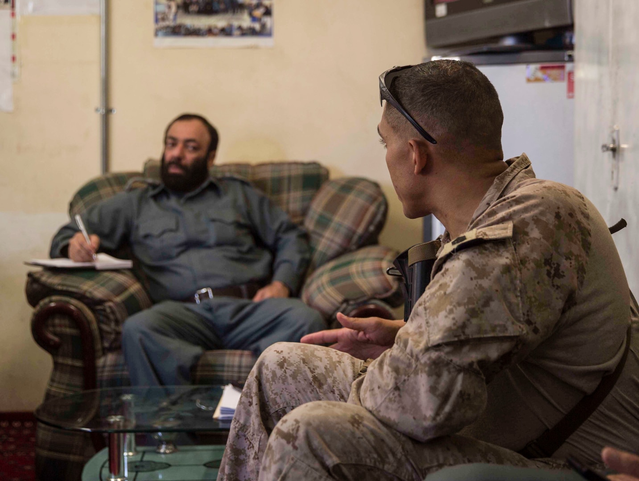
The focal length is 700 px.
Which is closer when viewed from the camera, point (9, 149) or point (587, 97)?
point (587, 97)

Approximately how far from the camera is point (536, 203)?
0.95 metres

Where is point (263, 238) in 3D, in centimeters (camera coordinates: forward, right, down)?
(302, -24, -1)

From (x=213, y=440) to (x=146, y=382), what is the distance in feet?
1.18

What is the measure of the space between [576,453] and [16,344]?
114 inches

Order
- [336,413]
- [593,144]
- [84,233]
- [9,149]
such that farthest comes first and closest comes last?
1. [9,149]
2. [84,233]
3. [593,144]
4. [336,413]

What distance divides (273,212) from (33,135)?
1.22 meters

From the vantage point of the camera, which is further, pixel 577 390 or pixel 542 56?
pixel 542 56

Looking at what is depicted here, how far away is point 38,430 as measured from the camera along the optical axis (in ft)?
7.68

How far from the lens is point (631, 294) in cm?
113

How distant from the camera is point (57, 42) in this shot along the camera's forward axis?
327 centimetres

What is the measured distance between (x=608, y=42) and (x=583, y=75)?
1.26 feet

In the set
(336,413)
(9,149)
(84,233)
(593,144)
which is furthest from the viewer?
(9,149)

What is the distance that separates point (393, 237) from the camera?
3414 millimetres

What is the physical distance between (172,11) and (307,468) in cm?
284

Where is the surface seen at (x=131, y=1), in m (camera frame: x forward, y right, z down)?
(3.29, -0.88, -1.12)

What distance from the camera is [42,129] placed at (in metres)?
3.28

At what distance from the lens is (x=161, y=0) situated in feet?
10.8

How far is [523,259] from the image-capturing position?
91 cm

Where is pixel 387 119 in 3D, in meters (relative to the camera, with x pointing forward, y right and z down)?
(1.15, 0.11, -0.20)

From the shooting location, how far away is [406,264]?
1316mm

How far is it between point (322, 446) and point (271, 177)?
2343mm
